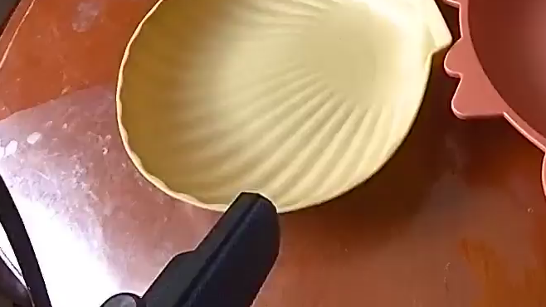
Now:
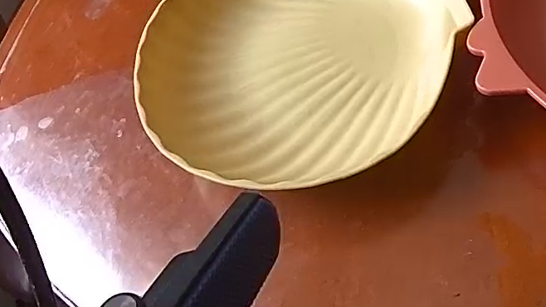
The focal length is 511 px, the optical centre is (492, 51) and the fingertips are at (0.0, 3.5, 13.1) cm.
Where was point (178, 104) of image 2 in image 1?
[160, 124]
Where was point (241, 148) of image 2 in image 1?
[221, 169]
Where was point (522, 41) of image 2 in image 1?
[501, 61]
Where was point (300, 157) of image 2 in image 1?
[278, 180]
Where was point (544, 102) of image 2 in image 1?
[520, 127]
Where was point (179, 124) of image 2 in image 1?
[160, 144]
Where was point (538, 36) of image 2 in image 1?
[519, 56]
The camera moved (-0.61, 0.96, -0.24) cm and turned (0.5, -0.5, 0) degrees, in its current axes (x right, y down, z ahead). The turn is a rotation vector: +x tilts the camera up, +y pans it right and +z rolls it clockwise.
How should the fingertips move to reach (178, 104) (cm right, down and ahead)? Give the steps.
Match in image 1: (160, 124)
Lens distortion: too large to triangulate
Depth by eye ~ 18.0 cm
Right of the camera ~ -12.8 cm
Down from the camera ~ 2.2 cm
From the fingertips = (right, down, depth) - fingertips = (-12.8, 2.2, 18.0) - (0.0, 3.5, 13.1) = (-12.8, -1.3, 4.9) cm
Between the fingers? no
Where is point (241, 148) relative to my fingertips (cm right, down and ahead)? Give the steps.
Match in image 1: (221, 169)
Lens distortion: too large to triangulate
Depth by eye ~ 17.7 cm
Right of the camera ~ -9.6 cm
Down from the camera ~ 3.7 cm
From the fingertips = (right, down, depth) - fingertips = (-9.6, 3.7, 17.7) - (0.0, 3.5, 13.1) = (-9.6, 0.2, 4.6) cm
Between the fingers? no
